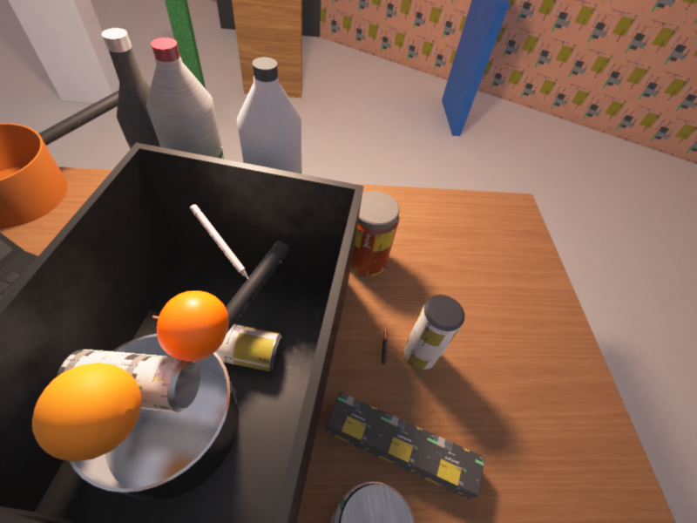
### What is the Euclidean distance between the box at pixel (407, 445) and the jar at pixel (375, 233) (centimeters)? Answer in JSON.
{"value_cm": 29.2}

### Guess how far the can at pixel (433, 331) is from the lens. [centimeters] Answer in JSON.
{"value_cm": 48.9}

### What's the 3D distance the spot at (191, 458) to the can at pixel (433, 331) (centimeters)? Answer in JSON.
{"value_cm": 33.9}

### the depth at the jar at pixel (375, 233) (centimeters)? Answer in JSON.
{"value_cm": 58.3}

